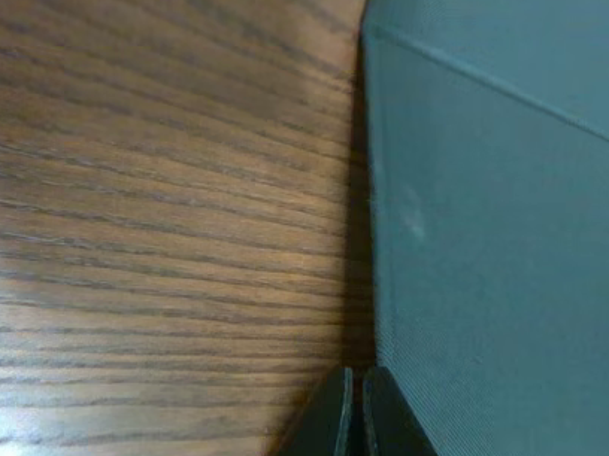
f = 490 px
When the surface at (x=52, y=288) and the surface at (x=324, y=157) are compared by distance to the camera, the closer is the surface at (x=52, y=288).
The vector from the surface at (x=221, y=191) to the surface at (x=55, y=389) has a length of 6.4 centimetres.
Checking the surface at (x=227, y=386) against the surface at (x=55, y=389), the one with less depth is the surface at (x=55, y=389).
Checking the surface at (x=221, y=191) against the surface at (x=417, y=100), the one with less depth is the surface at (x=221, y=191).
